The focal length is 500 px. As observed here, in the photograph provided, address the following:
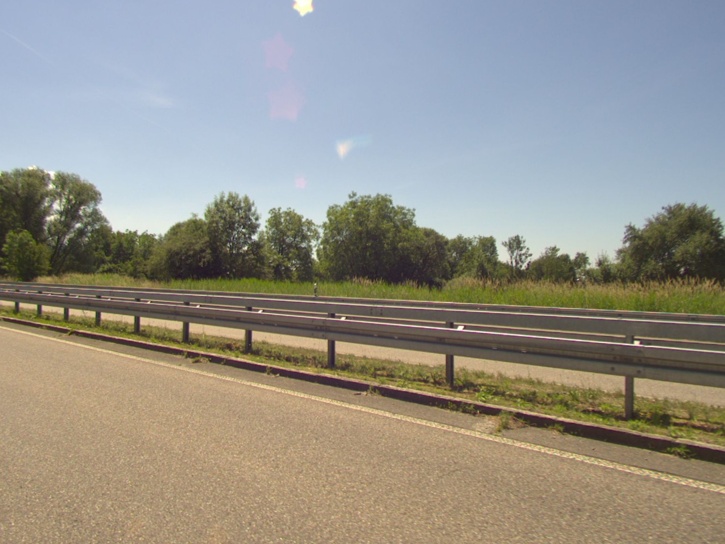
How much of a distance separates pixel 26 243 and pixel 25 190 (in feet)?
60.8

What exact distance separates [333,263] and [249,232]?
19200 millimetres

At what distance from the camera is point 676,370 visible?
193 inches

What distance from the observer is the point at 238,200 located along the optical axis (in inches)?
1648

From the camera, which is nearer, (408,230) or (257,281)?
(257,281)

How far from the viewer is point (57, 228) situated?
6996 centimetres

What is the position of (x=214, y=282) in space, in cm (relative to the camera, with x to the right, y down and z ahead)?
(-1261, 91, 4174)

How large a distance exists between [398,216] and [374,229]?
7.14 meters

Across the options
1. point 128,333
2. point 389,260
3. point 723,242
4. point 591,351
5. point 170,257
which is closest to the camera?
point 591,351

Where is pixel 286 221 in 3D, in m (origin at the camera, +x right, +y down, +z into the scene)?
(-11.58, -7.42, 75.27)

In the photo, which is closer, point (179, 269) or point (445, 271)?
point (179, 269)

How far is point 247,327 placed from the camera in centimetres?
837

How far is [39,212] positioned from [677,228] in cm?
8439

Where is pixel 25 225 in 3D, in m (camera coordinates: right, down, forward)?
(-49.48, -6.67, 69.28)

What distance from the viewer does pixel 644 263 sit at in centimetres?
5932

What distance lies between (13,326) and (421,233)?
173ft

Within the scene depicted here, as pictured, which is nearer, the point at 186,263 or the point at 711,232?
the point at 186,263

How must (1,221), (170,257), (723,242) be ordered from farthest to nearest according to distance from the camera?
(1,221) > (723,242) > (170,257)

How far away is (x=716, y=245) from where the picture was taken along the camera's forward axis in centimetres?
5547

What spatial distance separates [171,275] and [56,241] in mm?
41231

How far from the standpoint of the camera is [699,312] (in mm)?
19049

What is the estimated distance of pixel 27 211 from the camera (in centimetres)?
7023

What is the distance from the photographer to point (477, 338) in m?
5.99
